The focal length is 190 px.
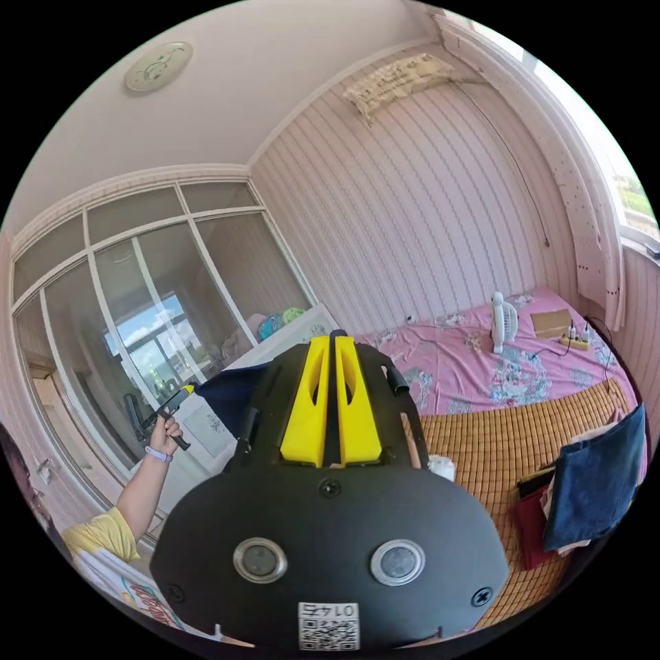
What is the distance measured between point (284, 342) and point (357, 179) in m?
1.67

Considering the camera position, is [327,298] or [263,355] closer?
[263,355]

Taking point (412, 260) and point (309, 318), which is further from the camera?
point (309, 318)

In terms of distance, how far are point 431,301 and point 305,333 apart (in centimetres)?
128.5

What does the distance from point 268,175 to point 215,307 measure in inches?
66.57

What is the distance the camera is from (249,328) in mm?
1736

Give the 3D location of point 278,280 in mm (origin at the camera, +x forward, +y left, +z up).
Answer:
(2102, 594, 663)

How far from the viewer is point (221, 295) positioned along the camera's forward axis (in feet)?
5.03

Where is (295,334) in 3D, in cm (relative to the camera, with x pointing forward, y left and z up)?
(188.6, 35.1, 3.8)

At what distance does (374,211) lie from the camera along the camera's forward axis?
1.50 meters

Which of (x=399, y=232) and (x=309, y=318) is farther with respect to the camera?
(x=309, y=318)

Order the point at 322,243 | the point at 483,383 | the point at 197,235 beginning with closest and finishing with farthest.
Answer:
the point at 483,383, the point at 197,235, the point at 322,243

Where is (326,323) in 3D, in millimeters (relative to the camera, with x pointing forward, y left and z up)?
(2203, 52, 169)

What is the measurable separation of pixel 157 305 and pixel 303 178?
6.050 ft

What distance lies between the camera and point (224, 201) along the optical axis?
5.526ft

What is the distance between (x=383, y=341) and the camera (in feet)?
5.98

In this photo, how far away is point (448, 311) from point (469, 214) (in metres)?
0.89

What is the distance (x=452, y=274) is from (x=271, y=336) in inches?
67.85

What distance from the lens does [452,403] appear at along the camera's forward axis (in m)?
0.81

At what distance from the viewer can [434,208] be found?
1250mm

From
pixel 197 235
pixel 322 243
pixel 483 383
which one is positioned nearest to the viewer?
pixel 483 383

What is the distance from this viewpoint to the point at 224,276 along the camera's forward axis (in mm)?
1667

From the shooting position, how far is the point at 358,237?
170.4 cm
